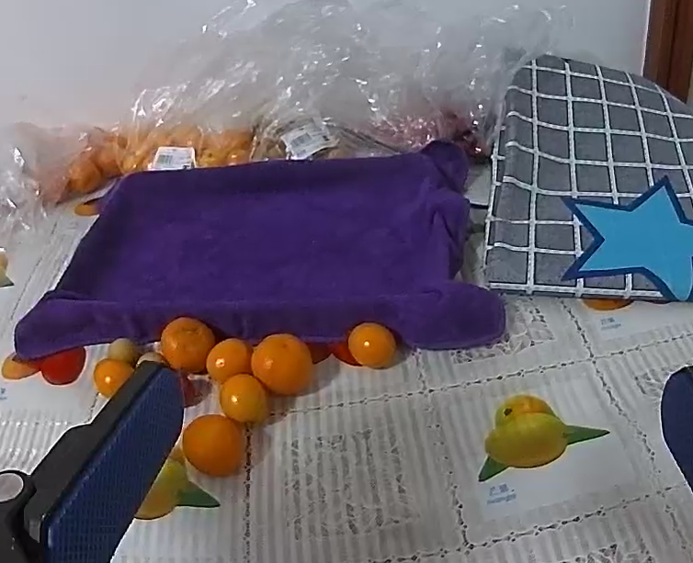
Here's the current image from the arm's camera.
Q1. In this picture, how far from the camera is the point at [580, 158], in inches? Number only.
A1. 20.2

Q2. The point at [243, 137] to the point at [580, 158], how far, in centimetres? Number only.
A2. 37.2

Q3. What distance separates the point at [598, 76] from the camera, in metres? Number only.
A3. 0.563

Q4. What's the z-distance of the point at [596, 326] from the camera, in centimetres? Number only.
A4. 39.9

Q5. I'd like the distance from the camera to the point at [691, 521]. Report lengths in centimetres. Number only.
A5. 26.9

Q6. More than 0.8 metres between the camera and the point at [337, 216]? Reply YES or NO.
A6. NO

